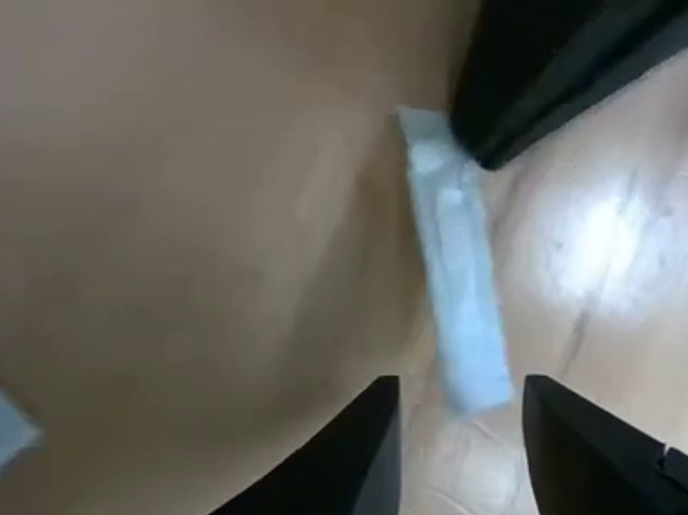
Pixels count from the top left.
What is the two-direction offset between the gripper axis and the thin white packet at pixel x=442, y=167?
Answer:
left by 6 mm; up by 41 mm
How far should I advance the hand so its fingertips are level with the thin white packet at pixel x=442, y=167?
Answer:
29 mm
